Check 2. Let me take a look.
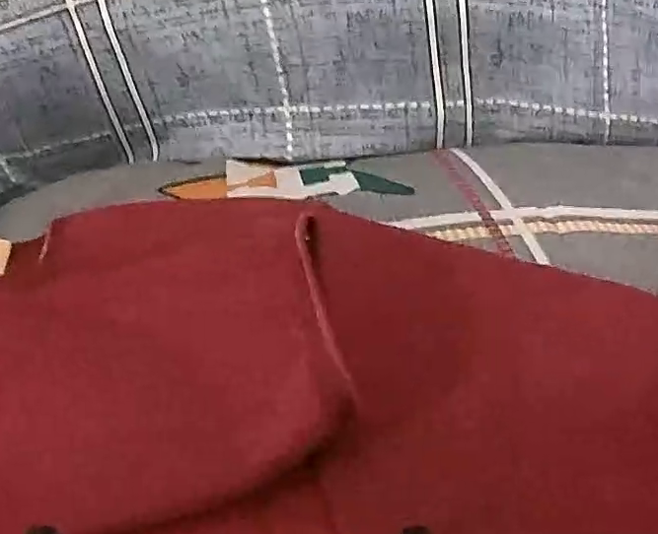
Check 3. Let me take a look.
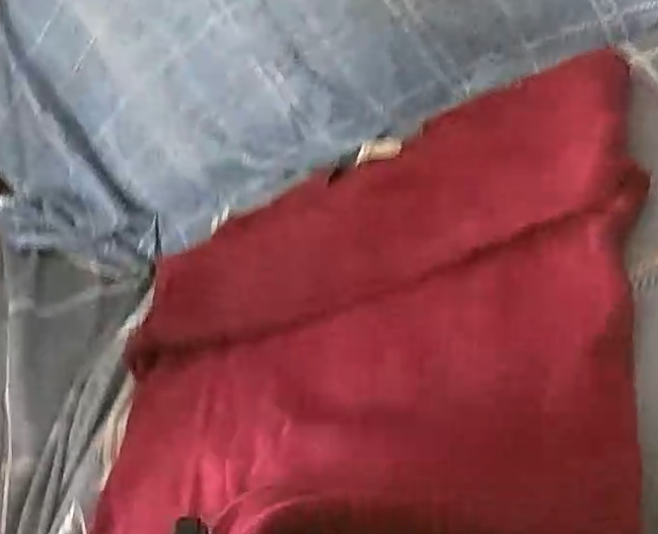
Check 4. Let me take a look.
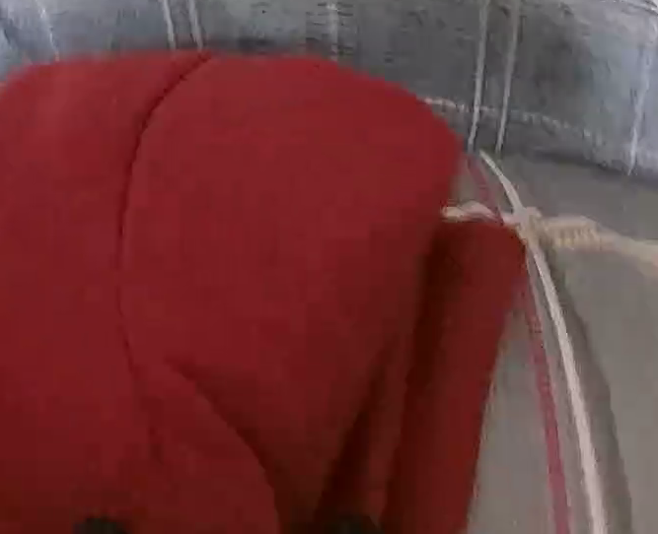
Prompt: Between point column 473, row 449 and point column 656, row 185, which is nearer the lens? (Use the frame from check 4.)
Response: Point column 473, row 449

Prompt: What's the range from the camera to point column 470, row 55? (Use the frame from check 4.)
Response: Around 28.3 centimetres

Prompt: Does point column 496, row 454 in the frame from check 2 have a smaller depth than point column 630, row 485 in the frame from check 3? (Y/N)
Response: Y

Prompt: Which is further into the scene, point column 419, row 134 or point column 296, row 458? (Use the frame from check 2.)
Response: Point column 419, row 134

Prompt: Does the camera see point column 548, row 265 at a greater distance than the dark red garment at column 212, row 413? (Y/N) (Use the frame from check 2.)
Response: Y

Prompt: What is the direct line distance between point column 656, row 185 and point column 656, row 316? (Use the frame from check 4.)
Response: Around 10.9 centimetres

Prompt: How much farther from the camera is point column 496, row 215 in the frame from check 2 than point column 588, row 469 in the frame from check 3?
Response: 4.3 centimetres

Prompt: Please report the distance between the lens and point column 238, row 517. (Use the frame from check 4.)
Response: Around 10.9 centimetres

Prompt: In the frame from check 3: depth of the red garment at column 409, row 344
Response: Around 28.4 centimetres

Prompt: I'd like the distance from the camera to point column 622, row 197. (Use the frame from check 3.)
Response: Around 25.0 centimetres

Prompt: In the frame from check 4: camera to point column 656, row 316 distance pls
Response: Around 19.9 centimetres

